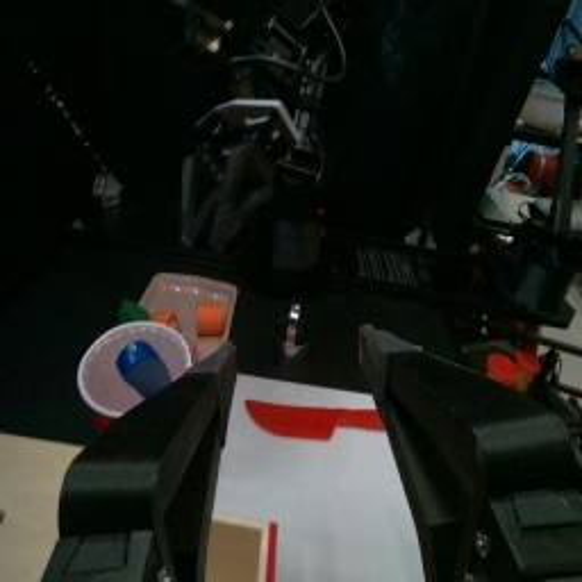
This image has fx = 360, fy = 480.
Prompt: Range to the point at (92, 483), in mm? No need to be exact.
Response: around 70 mm

Prompt: What distance separates the point at (76, 512) from the point at (542, 489), in mm? No need to be exact.
Response: around 93 mm

Prompt: What is the depth value of the point at (542, 489), in mm? No need to be exact.
Response: around 72 mm

